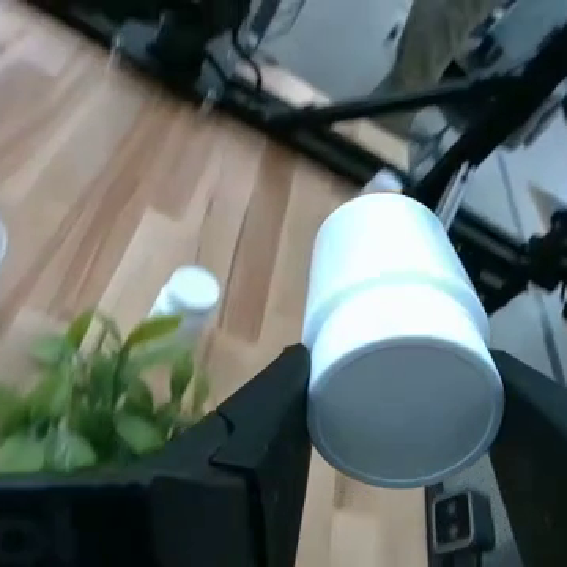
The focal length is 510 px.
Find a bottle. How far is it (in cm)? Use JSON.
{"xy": [188, 298], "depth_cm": 36.0}
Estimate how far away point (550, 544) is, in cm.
7.7
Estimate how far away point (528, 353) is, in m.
2.22
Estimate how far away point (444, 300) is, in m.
0.10
